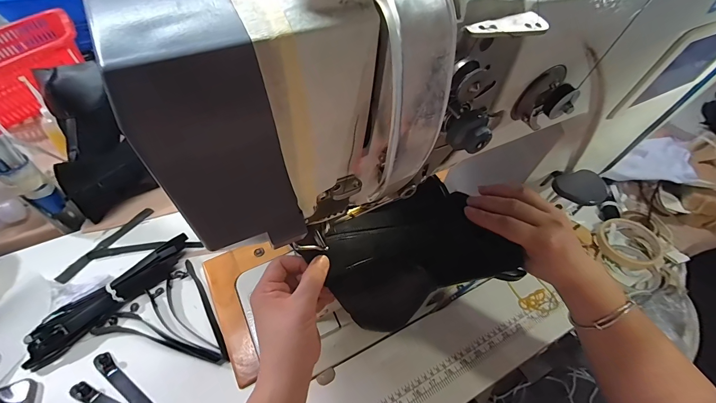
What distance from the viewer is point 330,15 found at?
0.117 m

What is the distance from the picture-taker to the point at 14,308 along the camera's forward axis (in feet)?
1.479

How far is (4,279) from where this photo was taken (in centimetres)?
49.8

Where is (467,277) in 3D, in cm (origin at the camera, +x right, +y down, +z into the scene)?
(11.4, 7.8, 33.0)

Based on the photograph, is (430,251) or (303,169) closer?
(303,169)

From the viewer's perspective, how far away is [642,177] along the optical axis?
0.587 m

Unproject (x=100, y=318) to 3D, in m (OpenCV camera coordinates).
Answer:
(-0.361, 0.164, 0.446)

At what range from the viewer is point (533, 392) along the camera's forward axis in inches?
39.99

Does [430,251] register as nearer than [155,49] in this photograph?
No

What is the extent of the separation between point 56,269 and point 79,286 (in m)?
0.077

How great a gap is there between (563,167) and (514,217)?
4.51 inches

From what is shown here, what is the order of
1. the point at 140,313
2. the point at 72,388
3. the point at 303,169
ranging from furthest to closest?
the point at 140,313 → the point at 72,388 → the point at 303,169

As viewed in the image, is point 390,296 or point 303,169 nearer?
point 303,169

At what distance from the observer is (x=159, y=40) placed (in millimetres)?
100

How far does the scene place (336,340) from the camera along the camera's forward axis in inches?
17.16

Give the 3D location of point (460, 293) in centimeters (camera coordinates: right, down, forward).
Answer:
(15.5, 13.9, 48.0)

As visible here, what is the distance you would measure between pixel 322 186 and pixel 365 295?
165 millimetres

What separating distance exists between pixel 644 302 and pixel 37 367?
0.867 metres

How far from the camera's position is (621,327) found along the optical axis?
330 millimetres

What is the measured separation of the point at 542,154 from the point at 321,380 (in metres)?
0.382

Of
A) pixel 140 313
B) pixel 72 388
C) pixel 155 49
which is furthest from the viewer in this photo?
pixel 140 313

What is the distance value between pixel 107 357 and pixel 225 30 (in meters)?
0.497

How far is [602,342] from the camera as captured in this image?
335mm
